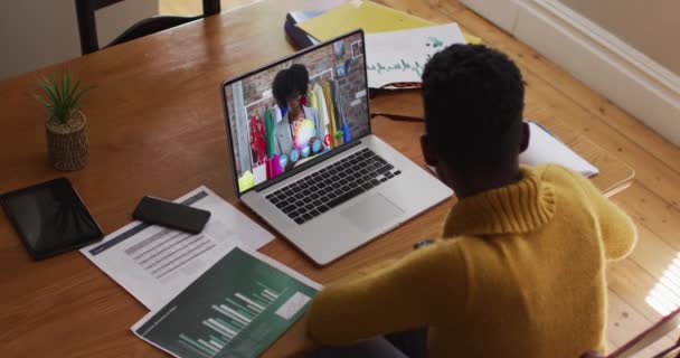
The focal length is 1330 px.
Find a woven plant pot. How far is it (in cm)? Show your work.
Location: (67, 142)
Edges: (65, 170), (73, 112)
Apparent size = sqrt((73 - 65)**2 + (170 - 112)**2) = 59 px
True size ~ 12.0 cm
Distance from the camera = focal length * true size / apparent size = 1330 * 12.0 / 59 = 270.5 cm
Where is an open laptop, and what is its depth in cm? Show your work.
Location: (321, 153)
Edges: (261, 68), (377, 234)
Apparent size = sqrt((377 - 261)**2 + (234 - 68)**2) = 203 px
True size ~ 42.0 cm
Distance from the camera = focal length * true size / apparent size = 1330 * 42.0 / 203 = 275.2 cm
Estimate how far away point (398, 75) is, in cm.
310.9
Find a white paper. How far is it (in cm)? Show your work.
Location: (172, 250)
Edges: (105, 272), (255, 223)
Apparent size = sqrt((255 - 105)**2 + (272 - 223)**2) = 158 px
True size ~ 31.0 cm
Distance from the camera = focal length * true size / apparent size = 1330 * 31.0 / 158 = 260.9 cm
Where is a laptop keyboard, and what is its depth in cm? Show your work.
Location: (332, 186)
Edges: (277, 207), (389, 163)
Apparent size = sqrt((389 - 277)**2 + (207 - 163)**2) = 120 px
True size ~ 25.2 cm
Distance from the camera = focal length * true size / apparent size = 1330 * 25.2 / 120 = 279.3 cm
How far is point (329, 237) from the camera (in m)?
2.671
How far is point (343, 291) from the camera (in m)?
2.427
